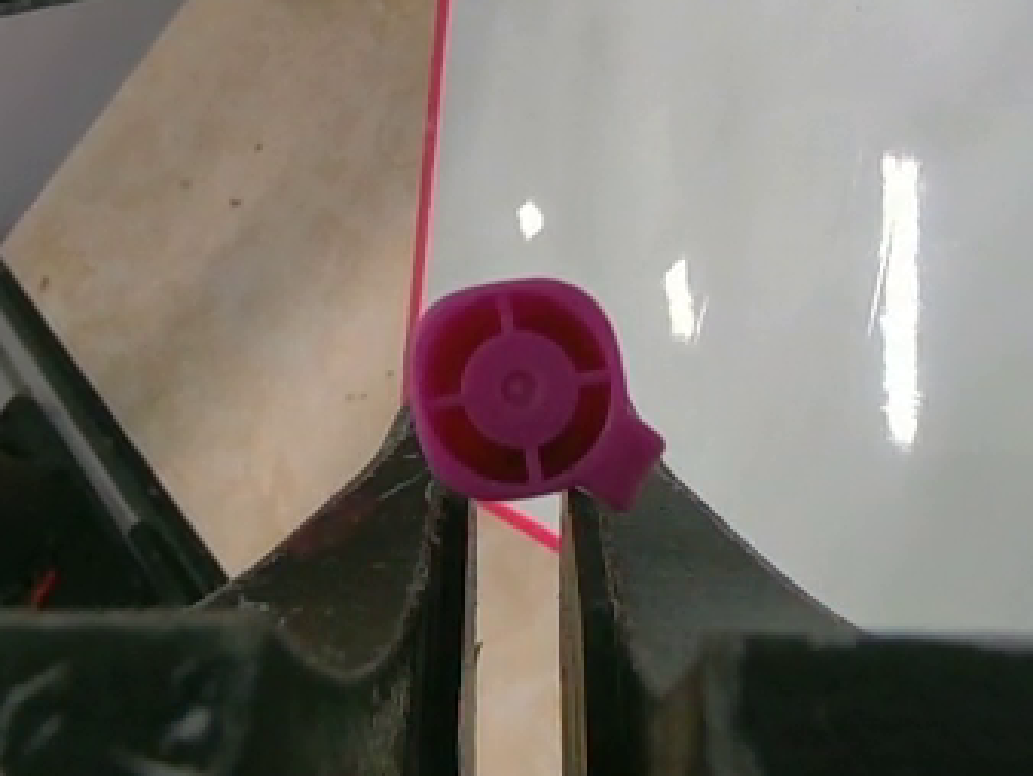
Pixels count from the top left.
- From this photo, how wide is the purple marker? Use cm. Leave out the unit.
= 1.8
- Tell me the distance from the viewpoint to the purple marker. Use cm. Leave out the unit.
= 9.6
